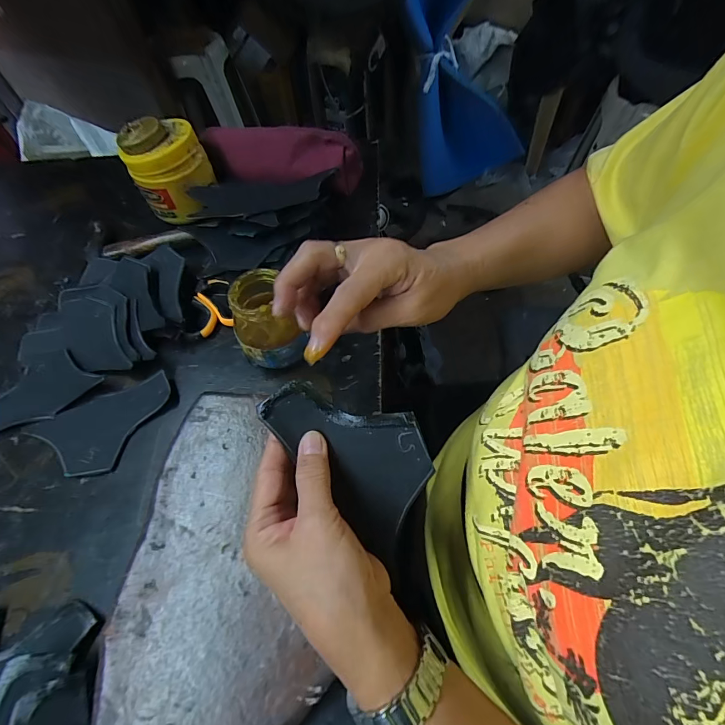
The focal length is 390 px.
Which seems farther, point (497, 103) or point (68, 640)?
point (497, 103)

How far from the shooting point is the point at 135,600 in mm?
274

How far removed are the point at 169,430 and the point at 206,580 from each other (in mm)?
145

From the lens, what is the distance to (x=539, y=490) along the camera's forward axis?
0.207 metres

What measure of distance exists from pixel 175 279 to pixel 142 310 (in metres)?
0.049

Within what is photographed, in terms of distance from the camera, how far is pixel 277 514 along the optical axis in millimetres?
231

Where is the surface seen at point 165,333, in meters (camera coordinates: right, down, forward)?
(-0.206, -0.031, 0.405)

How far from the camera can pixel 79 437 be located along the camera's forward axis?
1.207 ft

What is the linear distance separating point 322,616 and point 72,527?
265mm

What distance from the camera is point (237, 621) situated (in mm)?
264

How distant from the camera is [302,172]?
0.505 m

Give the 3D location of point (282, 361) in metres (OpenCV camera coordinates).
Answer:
(-0.076, -0.001, 0.366)

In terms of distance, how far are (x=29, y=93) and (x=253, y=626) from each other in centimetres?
214.4

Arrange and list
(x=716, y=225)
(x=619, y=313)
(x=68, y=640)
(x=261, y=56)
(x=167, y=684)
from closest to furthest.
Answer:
(x=716, y=225)
(x=619, y=313)
(x=167, y=684)
(x=68, y=640)
(x=261, y=56)

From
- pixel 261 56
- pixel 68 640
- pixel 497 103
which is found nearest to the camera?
pixel 68 640

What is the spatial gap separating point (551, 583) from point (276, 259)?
37.8 centimetres

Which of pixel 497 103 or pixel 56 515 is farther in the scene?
pixel 497 103

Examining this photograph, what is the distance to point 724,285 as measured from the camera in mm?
157

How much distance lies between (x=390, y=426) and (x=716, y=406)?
0.156 m

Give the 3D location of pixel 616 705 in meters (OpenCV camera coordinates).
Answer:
(0.097, 0.130, 0.146)

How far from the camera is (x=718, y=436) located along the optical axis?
143 mm

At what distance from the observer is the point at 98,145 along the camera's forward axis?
0.731 m

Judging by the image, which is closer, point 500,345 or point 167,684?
point 167,684
